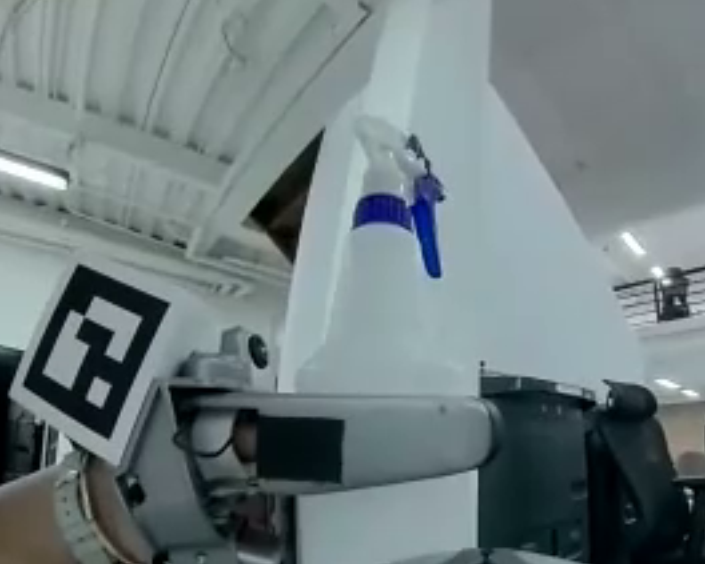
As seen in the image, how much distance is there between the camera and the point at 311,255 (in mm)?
1613

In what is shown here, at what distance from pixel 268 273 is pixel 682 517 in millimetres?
3463

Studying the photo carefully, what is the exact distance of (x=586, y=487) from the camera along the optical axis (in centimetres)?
95.5

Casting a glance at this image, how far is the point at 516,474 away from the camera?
2.802 ft

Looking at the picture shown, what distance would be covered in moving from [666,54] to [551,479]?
14.900ft

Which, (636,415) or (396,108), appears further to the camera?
(636,415)

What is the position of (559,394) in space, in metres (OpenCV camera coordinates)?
(0.552, 0.297, 0.963)

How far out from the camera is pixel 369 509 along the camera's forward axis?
51.2 cm

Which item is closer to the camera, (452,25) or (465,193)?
(465,193)

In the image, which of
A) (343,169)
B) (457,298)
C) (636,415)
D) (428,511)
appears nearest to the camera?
(428,511)

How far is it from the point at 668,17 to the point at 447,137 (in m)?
4.05

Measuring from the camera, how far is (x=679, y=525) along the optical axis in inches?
35.88

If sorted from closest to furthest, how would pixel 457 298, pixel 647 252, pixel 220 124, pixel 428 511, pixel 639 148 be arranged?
pixel 428 511 → pixel 457 298 → pixel 220 124 → pixel 639 148 → pixel 647 252

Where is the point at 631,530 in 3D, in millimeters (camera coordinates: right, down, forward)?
(881, 816, 939)

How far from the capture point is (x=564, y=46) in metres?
3.61

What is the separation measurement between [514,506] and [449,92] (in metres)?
0.99

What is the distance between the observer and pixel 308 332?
145.6 centimetres

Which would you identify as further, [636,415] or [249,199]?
[249,199]

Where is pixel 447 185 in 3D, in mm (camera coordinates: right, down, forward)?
(176, -191, 785)

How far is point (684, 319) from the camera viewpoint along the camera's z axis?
12.745 feet

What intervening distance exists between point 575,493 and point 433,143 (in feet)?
3.31

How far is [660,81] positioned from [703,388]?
393.9 centimetres

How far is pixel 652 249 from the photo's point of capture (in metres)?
5.13
